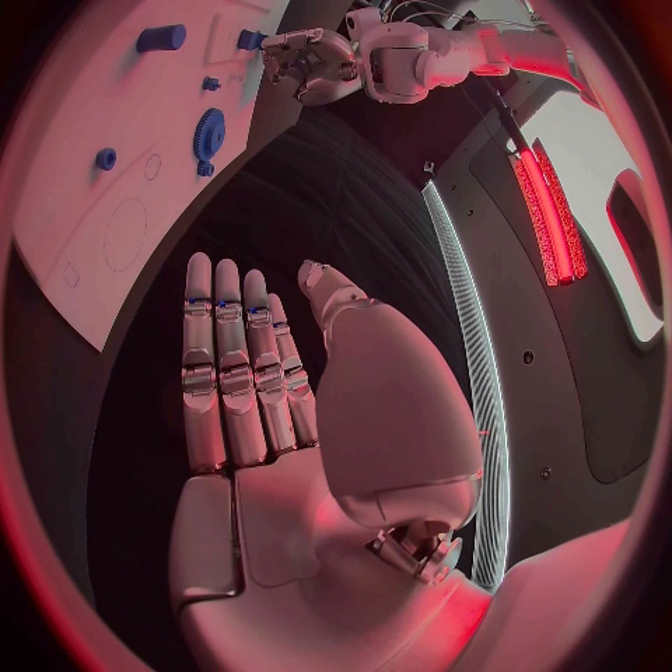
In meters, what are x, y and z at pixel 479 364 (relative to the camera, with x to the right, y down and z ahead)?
(1.110, 0.173, 1.148)

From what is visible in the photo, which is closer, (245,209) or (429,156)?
(245,209)

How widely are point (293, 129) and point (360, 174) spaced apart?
614 millimetres

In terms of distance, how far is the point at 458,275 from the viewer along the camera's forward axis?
1.560 meters

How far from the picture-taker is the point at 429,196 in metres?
2.342

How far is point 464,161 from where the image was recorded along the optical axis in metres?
1.764

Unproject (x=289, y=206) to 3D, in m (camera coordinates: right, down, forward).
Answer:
(-0.178, -0.442, 0.724)

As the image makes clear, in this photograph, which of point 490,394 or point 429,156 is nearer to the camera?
point 490,394

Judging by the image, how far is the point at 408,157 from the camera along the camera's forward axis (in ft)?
7.427

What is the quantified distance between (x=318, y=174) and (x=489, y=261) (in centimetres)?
152.4

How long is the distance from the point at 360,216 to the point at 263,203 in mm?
615

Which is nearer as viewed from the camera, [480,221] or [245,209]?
[245,209]

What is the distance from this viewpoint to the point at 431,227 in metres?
1.995

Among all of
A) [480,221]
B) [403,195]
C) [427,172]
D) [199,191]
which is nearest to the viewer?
[199,191]

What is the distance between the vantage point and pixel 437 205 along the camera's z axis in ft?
6.979

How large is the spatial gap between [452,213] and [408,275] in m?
1.517

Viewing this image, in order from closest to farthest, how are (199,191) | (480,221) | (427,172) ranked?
1. (199,191)
2. (480,221)
3. (427,172)

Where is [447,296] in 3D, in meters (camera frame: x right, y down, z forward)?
(0.998, -0.273, 1.427)

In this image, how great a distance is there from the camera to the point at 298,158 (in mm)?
932

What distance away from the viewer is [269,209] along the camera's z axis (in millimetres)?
653

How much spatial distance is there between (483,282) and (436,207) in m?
1.330

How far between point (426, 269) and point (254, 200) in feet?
4.152

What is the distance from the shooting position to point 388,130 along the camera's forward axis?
2.043m
